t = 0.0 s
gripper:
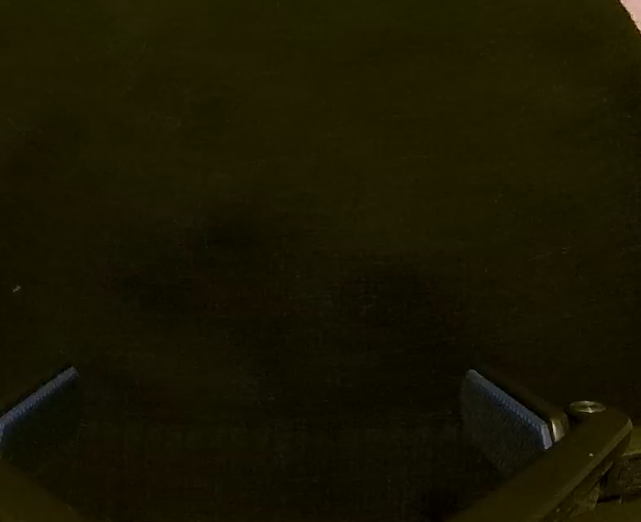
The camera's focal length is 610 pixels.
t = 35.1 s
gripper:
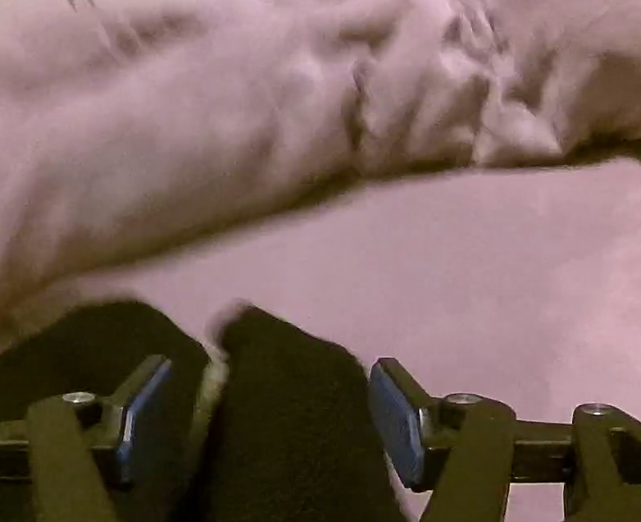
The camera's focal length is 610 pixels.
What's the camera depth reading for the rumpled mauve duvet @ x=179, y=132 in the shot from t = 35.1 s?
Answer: Looks like 46.0 cm.
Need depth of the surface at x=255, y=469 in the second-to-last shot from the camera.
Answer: Depth: 19.5 cm.
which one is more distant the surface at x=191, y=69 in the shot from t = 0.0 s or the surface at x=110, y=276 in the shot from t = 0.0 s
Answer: I'd go with the surface at x=191, y=69 in the shot from t = 0.0 s.
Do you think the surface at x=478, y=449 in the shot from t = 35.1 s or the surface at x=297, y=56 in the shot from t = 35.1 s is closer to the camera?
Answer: The surface at x=478, y=449 in the shot from t = 35.1 s is the nearer one.
